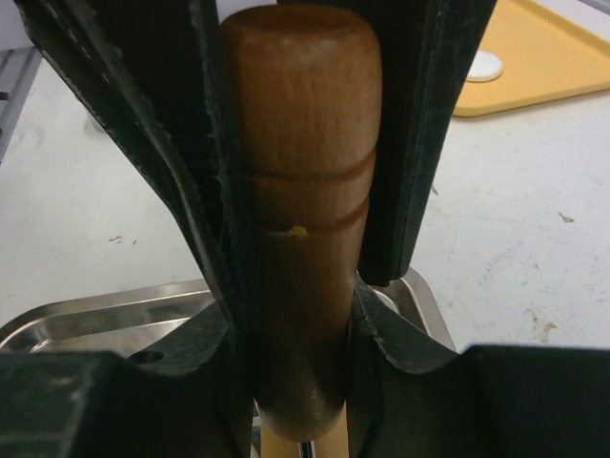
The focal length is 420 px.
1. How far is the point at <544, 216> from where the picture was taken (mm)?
289 mm
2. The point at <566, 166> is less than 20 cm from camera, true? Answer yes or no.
no
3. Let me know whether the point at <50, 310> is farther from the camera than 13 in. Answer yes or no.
no
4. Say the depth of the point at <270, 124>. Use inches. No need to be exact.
2 in
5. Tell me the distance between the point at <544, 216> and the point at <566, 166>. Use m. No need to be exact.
0.06 m
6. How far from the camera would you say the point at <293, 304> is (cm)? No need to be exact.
8 cm
